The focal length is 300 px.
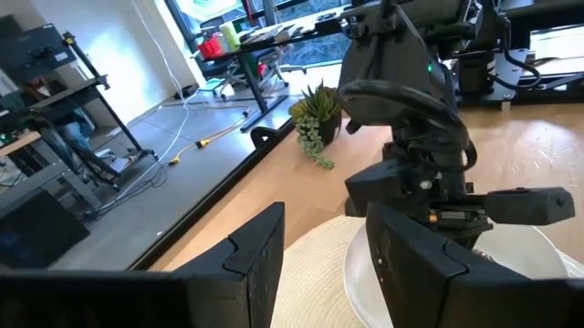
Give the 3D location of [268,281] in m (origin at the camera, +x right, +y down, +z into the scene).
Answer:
(-0.007, 0.032, 0.082)

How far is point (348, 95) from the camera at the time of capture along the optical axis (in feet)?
0.646

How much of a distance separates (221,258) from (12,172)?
404.1 centimetres

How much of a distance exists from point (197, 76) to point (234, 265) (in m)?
5.752

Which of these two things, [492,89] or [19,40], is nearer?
[492,89]

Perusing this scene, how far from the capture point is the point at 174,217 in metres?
2.135

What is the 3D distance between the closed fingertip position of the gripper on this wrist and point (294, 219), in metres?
0.349

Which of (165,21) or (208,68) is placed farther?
(208,68)

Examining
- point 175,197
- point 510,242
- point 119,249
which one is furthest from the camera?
point 175,197

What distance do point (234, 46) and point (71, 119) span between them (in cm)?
171.1

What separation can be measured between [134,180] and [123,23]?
286.3 cm

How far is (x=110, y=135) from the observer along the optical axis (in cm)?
365.6

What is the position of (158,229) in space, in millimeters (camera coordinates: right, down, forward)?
(-966, 437, 2081)

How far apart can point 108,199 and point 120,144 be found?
1.016 metres

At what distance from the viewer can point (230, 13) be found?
14.650ft

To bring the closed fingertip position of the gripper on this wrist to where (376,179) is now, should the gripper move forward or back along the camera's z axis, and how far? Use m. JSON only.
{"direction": "forward", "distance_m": 0.111}

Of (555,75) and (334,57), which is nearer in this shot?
(555,75)

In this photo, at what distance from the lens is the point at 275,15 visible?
4042 mm

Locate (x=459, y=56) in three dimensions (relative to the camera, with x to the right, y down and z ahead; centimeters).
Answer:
(28.1, -19.0, 49.9)

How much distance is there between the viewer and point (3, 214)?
6.456 ft

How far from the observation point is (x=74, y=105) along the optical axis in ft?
8.695

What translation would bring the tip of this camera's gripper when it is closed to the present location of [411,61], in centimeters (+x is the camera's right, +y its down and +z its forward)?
(6.5, -8.8, 8.1)

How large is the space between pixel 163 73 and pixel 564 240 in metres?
5.486

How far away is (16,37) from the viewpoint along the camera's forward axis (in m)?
2.587

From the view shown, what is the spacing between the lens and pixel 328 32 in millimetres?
1985

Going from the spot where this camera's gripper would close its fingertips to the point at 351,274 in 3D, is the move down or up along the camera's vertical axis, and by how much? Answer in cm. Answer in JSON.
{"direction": "down", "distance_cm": 9.6}

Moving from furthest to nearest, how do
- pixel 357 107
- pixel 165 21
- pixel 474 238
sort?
pixel 165 21 > pixel 474 238 > pixel 357 107
